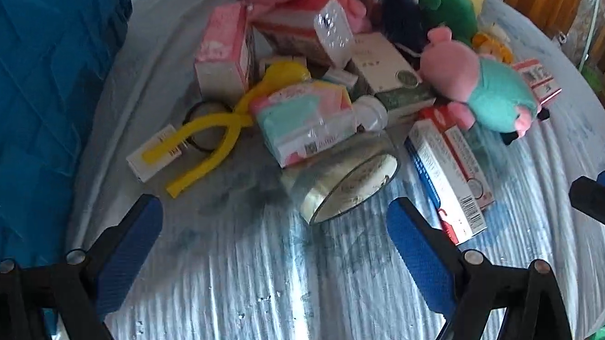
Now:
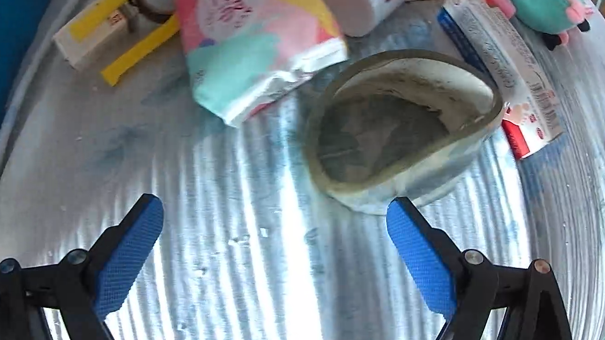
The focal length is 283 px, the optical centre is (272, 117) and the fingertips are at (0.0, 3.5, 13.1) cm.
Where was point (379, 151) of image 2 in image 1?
[350, 248]
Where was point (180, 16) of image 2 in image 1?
[222, 153]
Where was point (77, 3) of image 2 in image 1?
[130, 115]
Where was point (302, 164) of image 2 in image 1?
[302, 256]
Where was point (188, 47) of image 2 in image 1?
[228, 174]
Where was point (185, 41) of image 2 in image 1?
[226, 170]
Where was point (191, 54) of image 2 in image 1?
[231, 179]
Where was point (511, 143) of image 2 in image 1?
[448, 235]
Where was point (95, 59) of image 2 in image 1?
[158, 176]
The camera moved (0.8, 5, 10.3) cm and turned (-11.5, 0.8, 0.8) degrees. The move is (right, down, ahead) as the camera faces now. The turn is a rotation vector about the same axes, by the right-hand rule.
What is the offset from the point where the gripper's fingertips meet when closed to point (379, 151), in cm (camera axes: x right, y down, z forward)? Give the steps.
Same point in image 1: (350, 248)
Lens distortion: too large to triangulate
Depth ≈ 14.9 cm
Right of the camera ≈ 6.0 cm
Down from the camera ≈ 1.9 cm
From the fingertips = (right, down, depth) - fingertips = (6.0, 1.9, 14.9) - (0.0, 3.5, 13.1) = (6.0, -1.6, 1.8) cm
If I closed now, would that point be between the fingertips? no
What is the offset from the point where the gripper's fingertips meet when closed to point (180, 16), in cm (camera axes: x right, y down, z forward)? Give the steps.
Same point in image 1: (222, 153)
Lens distortion: too large to triangulate
Depth ≈ 14.9 cm
Right of the camera ≈ -5.3 cm
Down from the camera ≈ -5.8 cm
From the fingertips = (right, down, depth) - fingertips = (-5.3, -5.8, 14.9) - (0.0, 3.5, 13.1) = (-5.3, -9.3, 1.8) cm
If I closed now, would that point be between the fingertips? no
